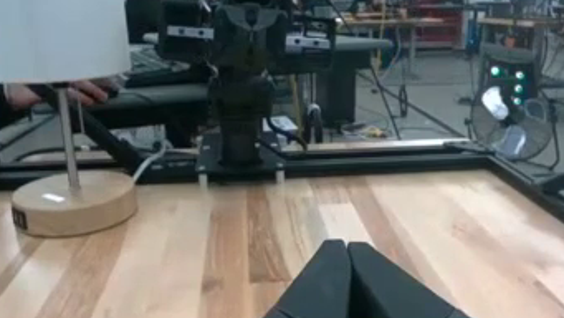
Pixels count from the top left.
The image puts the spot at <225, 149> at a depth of 29.8 inches.
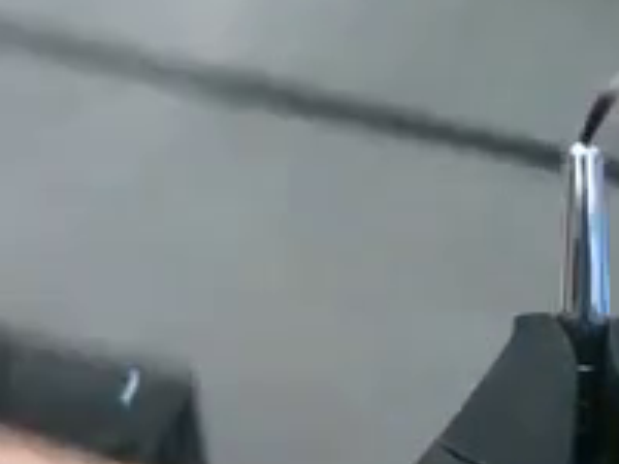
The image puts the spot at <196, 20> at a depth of 88.6 inches.
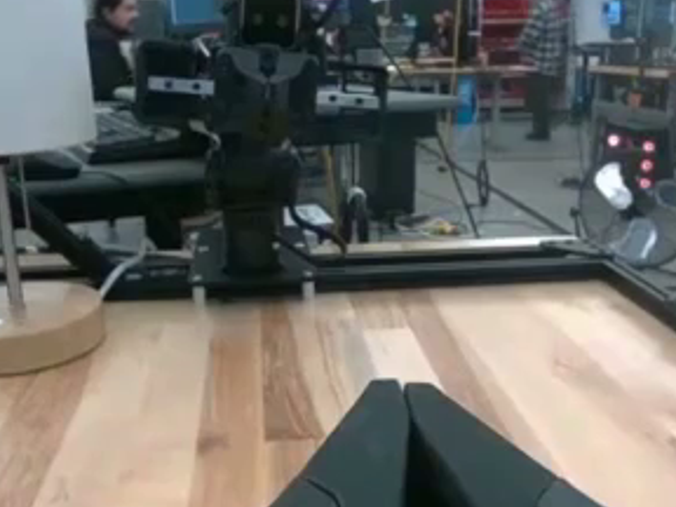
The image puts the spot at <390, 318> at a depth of 27.6 inches.
